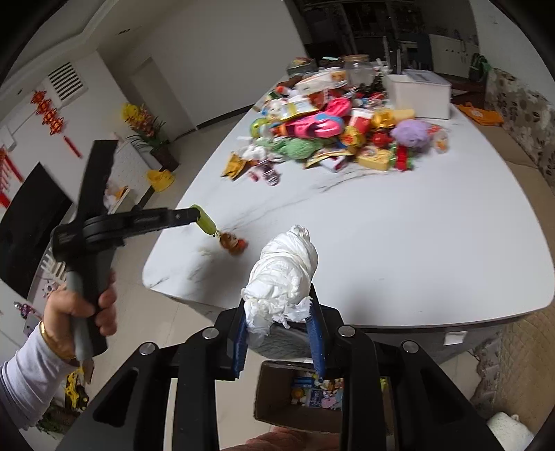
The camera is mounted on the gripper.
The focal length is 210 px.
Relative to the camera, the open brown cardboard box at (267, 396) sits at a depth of 52.5cm.
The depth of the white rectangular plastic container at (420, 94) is 33.8cm.
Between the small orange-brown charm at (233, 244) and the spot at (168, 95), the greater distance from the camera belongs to the spot at (168, 95).
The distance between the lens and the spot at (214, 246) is 35.5cm.
